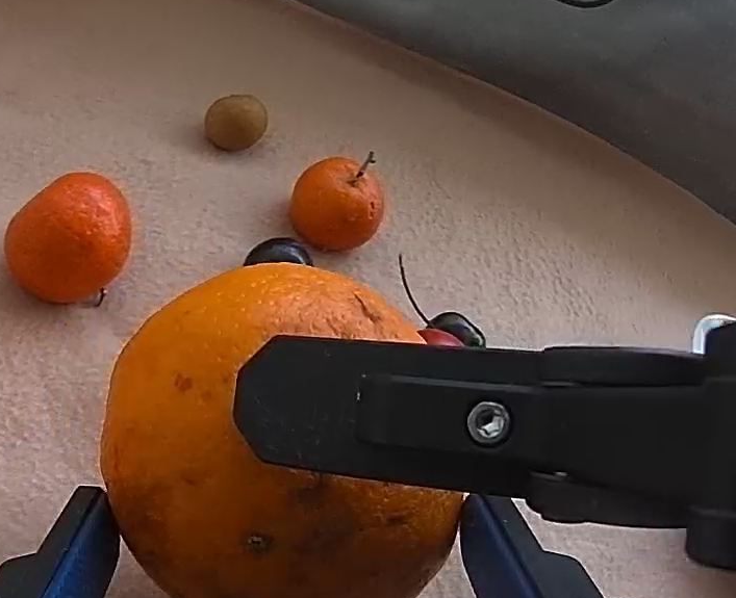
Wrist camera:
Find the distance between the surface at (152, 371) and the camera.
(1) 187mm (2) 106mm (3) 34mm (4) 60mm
(2) 106mm
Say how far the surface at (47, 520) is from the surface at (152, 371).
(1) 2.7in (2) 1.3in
(1) 2.7in
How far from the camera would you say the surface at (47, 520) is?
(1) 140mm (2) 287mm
(1) 140mm
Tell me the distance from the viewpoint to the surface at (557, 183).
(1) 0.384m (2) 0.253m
(1) 0.384m
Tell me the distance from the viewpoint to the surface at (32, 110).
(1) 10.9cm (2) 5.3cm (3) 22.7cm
(3) 22.7cm
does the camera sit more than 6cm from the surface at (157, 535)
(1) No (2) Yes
(2) Yes
